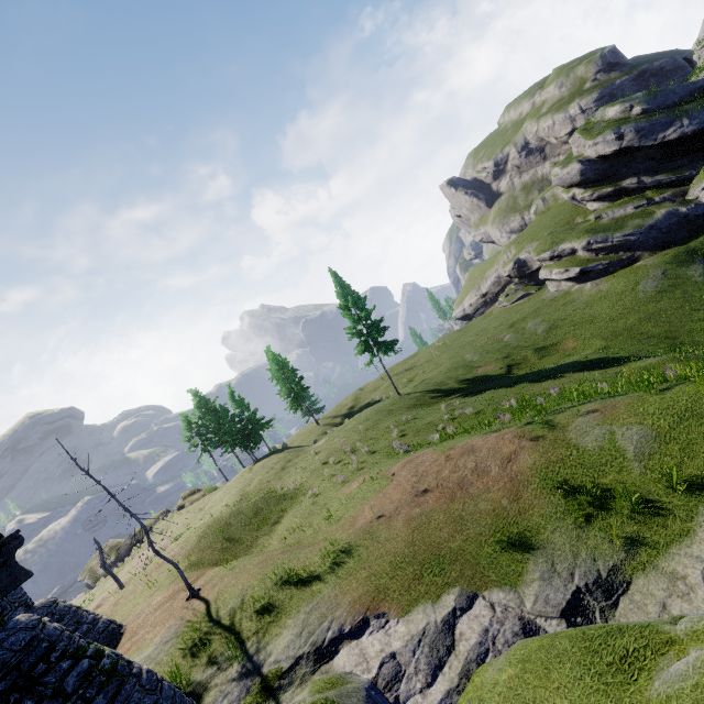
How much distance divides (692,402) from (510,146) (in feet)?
239

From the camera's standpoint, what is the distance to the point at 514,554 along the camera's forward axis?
31.8ft

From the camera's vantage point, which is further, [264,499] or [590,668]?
[264,499]

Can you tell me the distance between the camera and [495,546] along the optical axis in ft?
33.4

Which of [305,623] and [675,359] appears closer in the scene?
[305,623]

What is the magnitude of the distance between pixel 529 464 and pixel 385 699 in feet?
25.3

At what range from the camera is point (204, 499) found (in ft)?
154

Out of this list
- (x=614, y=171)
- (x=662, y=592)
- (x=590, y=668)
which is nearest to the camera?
(x=590, y=668)

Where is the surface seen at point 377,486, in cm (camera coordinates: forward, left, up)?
(1680, -123, -643)

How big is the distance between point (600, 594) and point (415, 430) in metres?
17.0

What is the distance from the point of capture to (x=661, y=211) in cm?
3491

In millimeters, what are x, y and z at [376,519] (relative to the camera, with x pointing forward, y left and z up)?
(13766, -968, -6560)

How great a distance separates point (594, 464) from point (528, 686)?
21.2 feet

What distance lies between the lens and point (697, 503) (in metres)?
8.16

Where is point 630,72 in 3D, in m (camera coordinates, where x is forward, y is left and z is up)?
(52.38, -41.49, 41.65)

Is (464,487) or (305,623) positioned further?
(464,487)

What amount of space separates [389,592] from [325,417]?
4350 cm

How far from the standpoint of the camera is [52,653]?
7.64 metres

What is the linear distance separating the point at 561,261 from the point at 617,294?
9161 mm

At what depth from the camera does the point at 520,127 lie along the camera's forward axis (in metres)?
66.5

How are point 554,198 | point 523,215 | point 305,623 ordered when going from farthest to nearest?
point 523,215 → point 554,198 → point 305,623

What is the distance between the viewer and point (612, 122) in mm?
37031

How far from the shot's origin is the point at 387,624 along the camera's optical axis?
30.6 feet
